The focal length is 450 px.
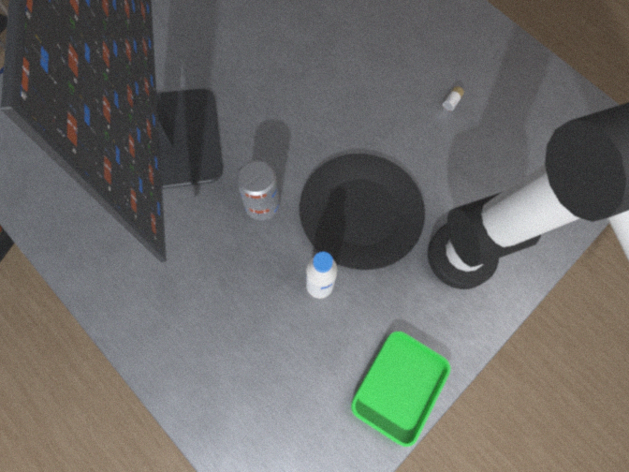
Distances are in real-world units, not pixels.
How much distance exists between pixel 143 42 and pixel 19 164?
36.8 centimetres

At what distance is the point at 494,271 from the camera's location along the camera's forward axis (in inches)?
31.72

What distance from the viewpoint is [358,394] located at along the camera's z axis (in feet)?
2.414

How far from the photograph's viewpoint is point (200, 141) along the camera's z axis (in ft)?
2.984

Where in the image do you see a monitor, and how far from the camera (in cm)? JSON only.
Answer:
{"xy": [108, 108], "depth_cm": 52.9}

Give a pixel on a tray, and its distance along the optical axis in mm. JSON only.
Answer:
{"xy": [401, 389], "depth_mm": 761}

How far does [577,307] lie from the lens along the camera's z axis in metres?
1.652

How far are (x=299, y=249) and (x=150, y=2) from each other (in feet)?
1.751

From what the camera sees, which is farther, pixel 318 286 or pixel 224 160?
pixel 224 160

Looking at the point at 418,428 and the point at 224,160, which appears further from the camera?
the point at 224,160

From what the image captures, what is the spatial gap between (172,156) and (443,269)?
565mm

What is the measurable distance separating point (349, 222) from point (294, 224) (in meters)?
0.107

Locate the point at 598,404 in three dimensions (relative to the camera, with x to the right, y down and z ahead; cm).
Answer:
(101.7, 60.2, 153.4)

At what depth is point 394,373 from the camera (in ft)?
2.526

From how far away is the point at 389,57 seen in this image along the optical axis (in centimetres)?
100.9

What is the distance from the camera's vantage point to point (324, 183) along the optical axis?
884mm

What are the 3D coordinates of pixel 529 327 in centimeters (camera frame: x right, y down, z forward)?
(80.5, 34.2, 162.3)

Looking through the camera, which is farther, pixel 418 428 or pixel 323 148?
pixel 323 148

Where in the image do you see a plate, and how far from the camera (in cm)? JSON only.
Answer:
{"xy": [362, 211], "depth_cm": 87.2}

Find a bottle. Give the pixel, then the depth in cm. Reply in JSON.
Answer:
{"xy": [321, 275], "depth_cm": 70.0}

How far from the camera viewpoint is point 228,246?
2.775ft
